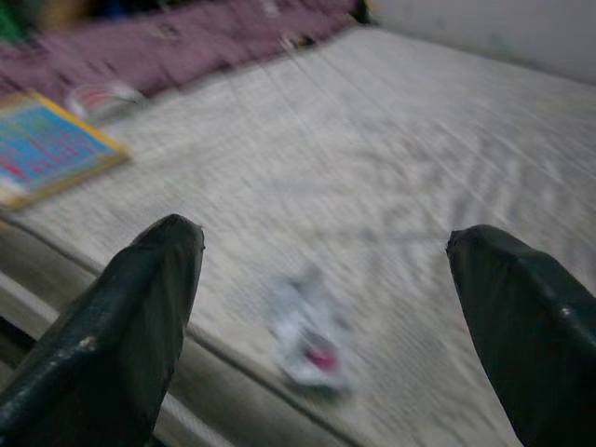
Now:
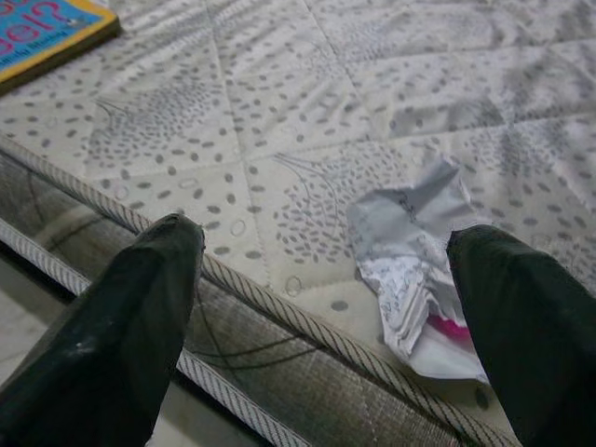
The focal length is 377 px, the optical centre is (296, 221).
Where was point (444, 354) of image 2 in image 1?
[313, 375]
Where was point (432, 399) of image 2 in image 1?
[305, 403]
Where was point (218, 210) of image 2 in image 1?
hidden
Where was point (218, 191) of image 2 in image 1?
hidden
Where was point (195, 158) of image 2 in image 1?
hidden
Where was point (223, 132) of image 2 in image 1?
hidden
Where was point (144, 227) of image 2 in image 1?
hidden
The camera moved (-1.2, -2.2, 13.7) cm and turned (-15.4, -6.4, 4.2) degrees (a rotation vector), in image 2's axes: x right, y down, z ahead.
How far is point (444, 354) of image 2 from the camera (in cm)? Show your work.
Match in image 1: (313, 375)
Lens distortion: small
Without the rotation = (313, 375) rotated by (15.4, 6.4, -4.2) degrees = (360, 264)
Shift in y = 264 − 354 = -90 px
Pixels from centre = 264 − 221 = 43 px
Depth = (focal length × move down − pixels from centre × move ahead) / shift = (377 × (-2.2) − 43 × 13.7) / (-90) = (-829.4 − 589.1) / (-90) = -1418.5 / (-90) = 15.8 cm
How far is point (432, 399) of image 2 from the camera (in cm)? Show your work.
Match in image 1: (305, 403)
Lens distortion: small
Without the rotation = (305, 403) rotated by (15.4, 6.4, -4.2) degrees = (354, 289)
Shift in y = 289 − 399 = -110 px
Pixels from centre = 289 − 221 = 68 px
Depth = (focal length × move down − pixels from centre × move ahead) / shift = (377 × (-2.2) − 68 × 13.7) / (-110) = (-829.4 − 931.6) / (-110) = -1761 / (-110) = 16.0 cm
